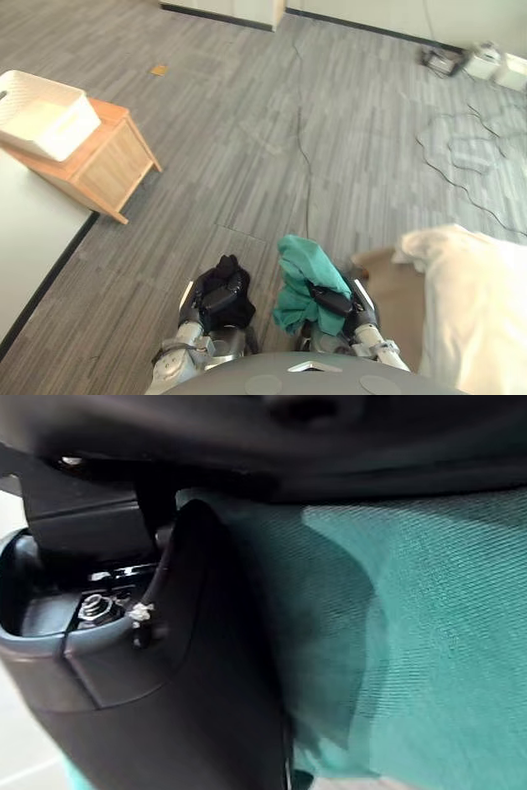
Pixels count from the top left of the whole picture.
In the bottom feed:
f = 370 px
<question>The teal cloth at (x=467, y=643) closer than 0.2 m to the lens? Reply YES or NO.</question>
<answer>YES.</answer>
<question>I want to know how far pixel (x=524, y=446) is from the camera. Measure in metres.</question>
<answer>It's roughly 0.058 m from the lens.</answer>
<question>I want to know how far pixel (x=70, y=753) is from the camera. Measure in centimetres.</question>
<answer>About 6.9 cm from the camera.</answer>
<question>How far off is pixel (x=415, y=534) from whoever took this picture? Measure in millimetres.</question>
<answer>Pixel (x=415, y=534) sits about 72 mm away.</answer>
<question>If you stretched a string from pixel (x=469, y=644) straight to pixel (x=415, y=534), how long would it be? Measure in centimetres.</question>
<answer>~2.5 cm</answer>
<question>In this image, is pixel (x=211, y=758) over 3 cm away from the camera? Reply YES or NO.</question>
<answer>YES.</answer>
